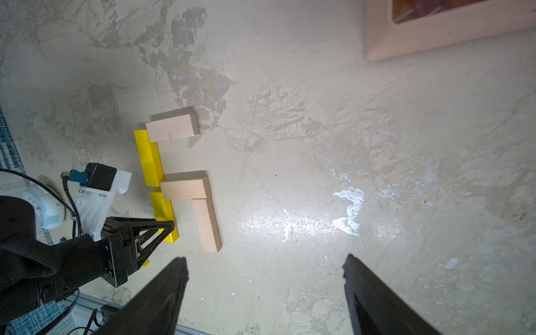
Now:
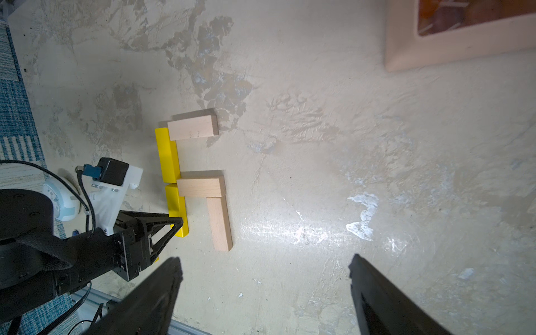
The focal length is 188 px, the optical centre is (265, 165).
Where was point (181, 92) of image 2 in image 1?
[158, 91]
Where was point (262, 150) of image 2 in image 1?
[245, 148]
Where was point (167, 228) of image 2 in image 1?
[157, 232]
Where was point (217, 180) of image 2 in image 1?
[200, 181]
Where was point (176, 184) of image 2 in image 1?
[159, 188]
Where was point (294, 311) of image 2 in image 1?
[286, 307]
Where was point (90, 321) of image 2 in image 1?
[84, 327]
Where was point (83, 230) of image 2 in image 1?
[70, 237]
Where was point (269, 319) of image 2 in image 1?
[262, 316]
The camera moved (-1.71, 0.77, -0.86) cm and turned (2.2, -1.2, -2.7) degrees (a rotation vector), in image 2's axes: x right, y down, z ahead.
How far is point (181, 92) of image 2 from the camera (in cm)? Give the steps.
In image 1: (158, 91)
Lens distortion: small
Corrected for the turn = (158, 91) rotated by (-2.2, 1.2, 2.7) degrees = (168, 95)
Parallax in x = 168 − 181 = -13 px
Pixels from centre = 168 − 265 = -97 px
Depth = (focal length × move right − pixels from centre × move ahead) ÷ parallax = (188 × (-1.71) − (-97) × (-0.86)) ÷ (-13) = (-321.48 − 83.42) ÷ (-13) = -404.9 ÷ (-13) = 31.1 cm
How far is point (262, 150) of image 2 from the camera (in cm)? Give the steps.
In image 1: (245, 148)
Lens distortion: small
Corrected for the turn = (245, 148) rotated by (-2.2, 1.2, 2.7) degrees = (250, 154)
Parallax in x = 250 − 262 = -12 px
Pixels from centre = 250 − 265 = -15 px
Depth = (focal length × move right − pixels from centre × move ahead) ÷ parallax = (188 × (-1.71) − (-15) × (-0.86)) ÷ (-12) = (-321.48 − 12.9) ÷ (-12) = -334.38 ÷ (-12) = 27.9 cm
